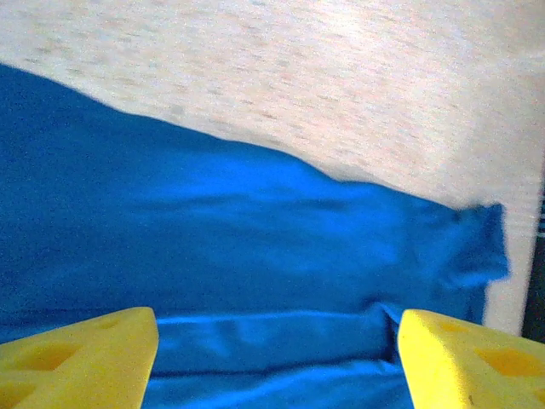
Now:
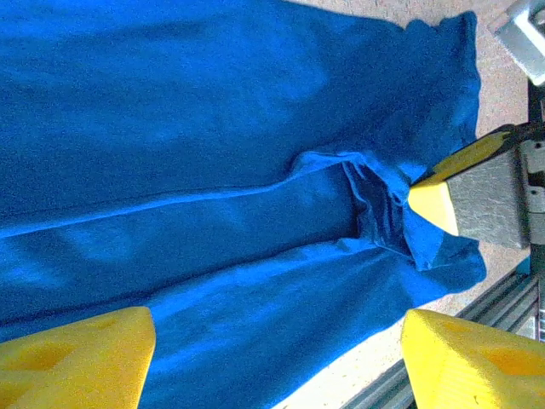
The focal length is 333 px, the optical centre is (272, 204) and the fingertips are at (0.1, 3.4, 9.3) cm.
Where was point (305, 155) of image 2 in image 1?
[377, 300]
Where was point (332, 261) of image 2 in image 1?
[369, 376]
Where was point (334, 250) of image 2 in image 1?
[372, 368]
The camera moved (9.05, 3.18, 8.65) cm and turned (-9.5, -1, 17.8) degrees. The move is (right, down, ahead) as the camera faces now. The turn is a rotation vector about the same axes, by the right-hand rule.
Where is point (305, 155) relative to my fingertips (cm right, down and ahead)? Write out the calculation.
In image 1: (377, 300)
Lens distortion: small
Corrected for the turn = (377, 300) rotated by (9.5, 1, -17.8) degrees = (396, 207)
Shift in x = 396 - 305 = 91 px
Pixels from centre = 396 - 272 = 124 px
Depth = (focal length * move right - pixels from centre * move ahead) / shift = (333 * 9.05 - 124 * 8.65) / 91 = (3013.65 - 1072.6) / 91 = 1941.05 / 91 = 21.3 cm
Right of the camera = (x - centre x) * depth / focal length = (305 - 272) * 21.3 / 333 = 2.1 cm
Down from the camera = (y - centre y) * depth / focal length = (155 - 204) * 21.3 / 333 = -3.1 cm
From the fingertips = (right, down, depth) - fingertips = (2.1, -3.1, 21.3) - (0.1, 3.4, 9.3) = (2.0, -6.5, 12.0) cm
Between the fingers? no
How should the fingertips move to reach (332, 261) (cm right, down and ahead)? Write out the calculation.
In image 1: (369, 376)
Lens distortion: small
Corrected for the turn = (369, 376) rotated by (9.5, 1, -17.8) degrees = (407, 277)
Shift in x = 407 - 332 = 75 px
Pixels from centre = 407 - 272 = 135 px
Depth = (focal length * move right - pixels from centre * move ahead) / shift = (333 * 9.05 - 135 * 8.65) / 75 = (3013.65 - 1167.75) / 75 = 1845.9 / 75 = 24.6 cm
Right of the camera = (x - centre x) * depth / focal length = (332 - 272) * 24.6 / 333 = 4.4 cm
Down from the camera = (y - centre y) * depth / focal length = (261 - 204) * 24.6 / 333 = 4.2 cm
From the fingertips = (right, down, depth) - fingertips = (4.4, 4.2, 24.6) - (0.1, 3.4, 9.3) = (4.3, 0.8, 15.3) cm
Between the fingers? no
